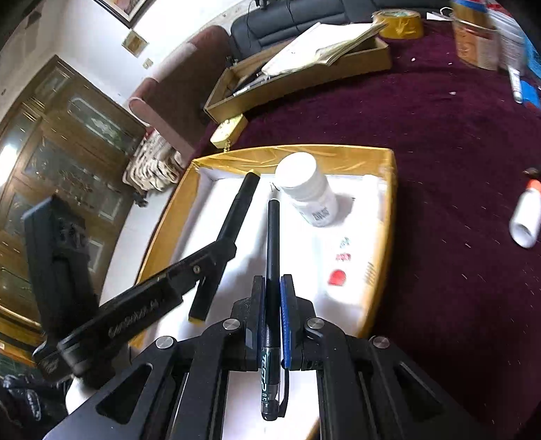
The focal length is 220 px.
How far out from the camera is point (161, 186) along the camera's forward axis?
5.849ft

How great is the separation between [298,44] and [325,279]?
408 millimetres

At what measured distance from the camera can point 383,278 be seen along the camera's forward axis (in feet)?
0.400

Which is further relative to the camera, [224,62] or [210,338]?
[224,62]

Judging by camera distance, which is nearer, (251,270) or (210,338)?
(210,338)

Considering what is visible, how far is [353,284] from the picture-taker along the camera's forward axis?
0.383 feet

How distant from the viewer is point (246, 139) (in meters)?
0.296

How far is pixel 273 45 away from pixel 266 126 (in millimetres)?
1254

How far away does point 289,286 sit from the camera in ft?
0.342

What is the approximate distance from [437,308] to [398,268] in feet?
0.144

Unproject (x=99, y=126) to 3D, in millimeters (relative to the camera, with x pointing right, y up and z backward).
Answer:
(-2324, 1306, -2044)

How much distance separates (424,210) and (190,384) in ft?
0.591

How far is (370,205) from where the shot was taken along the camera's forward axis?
0.137 metres

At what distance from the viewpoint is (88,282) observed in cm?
11.5

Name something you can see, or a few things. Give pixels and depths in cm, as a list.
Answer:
- white tube (341,260): 13.1 cm
- thin black pen (273,243): 13.7 cm
- white pill bottle (307,192): 14.0 cm

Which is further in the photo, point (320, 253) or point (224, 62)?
point (224, 62)

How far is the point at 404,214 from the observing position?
146mm

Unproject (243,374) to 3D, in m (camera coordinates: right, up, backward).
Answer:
(-0.022, -0.129, -0.145)
